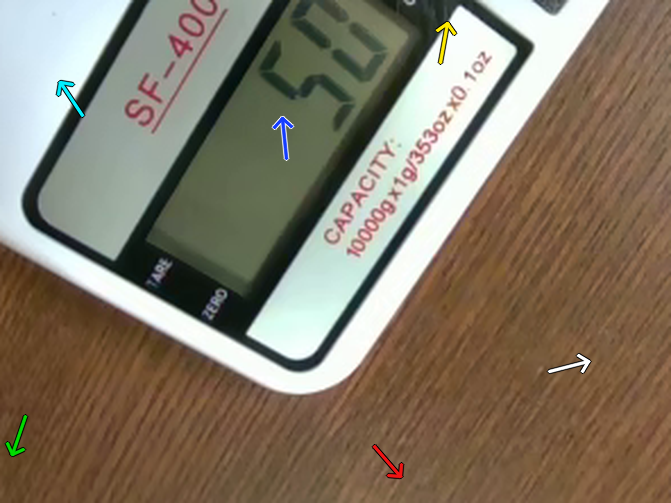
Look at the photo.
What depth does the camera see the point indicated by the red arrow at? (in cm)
From the lens, the point indicated by the red arrow is about 15.0 cm away.
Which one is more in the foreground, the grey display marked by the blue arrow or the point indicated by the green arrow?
Of the grey display marked by the blue arrow and the point indicated by the green arrow, the camera is closer to the grey display marked by the blue arrow.
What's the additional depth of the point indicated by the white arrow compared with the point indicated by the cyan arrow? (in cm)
Compared with the point indicated by the cyan arrow, the point indicated by the white arrow is farther from the lens by 3.1 cm.
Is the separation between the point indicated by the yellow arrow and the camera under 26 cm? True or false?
true
